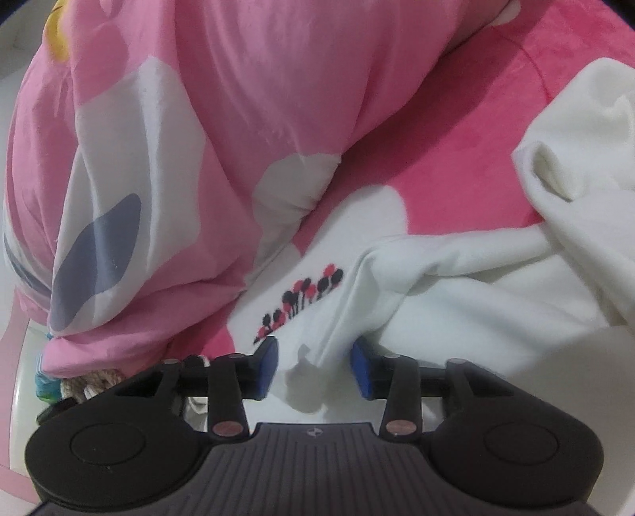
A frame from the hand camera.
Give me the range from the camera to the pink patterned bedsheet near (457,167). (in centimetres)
14.2 cm
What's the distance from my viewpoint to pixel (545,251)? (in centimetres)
9.1 cm
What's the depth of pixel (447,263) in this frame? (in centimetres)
10.6 cm
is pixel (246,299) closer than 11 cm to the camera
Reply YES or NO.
NO
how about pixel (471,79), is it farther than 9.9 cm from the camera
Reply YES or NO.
YES
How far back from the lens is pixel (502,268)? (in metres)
0.099 m
